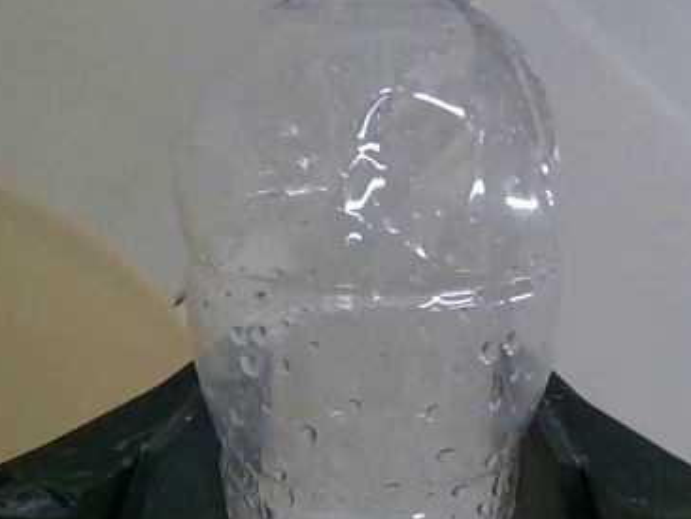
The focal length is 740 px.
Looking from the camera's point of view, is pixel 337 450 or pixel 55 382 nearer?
pixel 337 450

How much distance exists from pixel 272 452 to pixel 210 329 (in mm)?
19

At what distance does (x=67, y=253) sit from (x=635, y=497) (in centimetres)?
51.8

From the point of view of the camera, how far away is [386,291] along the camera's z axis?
95 millimetres

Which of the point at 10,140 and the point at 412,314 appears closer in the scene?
the point at 412,314

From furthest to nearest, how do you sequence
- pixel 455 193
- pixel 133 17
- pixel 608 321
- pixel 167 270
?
pixel 167 270
pixel 608 321
pixel 133 17
pixel 455 193

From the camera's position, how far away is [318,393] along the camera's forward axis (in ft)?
0.320

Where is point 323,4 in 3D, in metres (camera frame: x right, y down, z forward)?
(-0.003, -0.034, 0.101)

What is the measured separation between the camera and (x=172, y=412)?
10.4 centimetres

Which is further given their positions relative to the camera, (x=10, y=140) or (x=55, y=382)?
(x=55, y=382)

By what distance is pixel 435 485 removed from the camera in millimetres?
100

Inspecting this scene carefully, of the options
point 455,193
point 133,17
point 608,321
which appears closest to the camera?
point 455,193

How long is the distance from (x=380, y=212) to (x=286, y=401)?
28 millimetres

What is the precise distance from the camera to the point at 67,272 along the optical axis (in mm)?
551

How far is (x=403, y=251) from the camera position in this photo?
0.094 meters

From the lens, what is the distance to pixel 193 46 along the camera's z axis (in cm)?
44.7

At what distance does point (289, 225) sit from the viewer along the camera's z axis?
9.5 cm

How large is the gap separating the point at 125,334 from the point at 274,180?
23.31 inches

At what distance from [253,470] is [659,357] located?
48.9 centimetres

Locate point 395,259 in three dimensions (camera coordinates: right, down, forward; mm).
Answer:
(6, 0, 94)

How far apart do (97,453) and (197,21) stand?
0.383 meters

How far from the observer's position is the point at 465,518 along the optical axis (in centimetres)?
10.2

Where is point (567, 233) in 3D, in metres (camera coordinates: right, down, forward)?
(0.169, -0.020, 0.555)
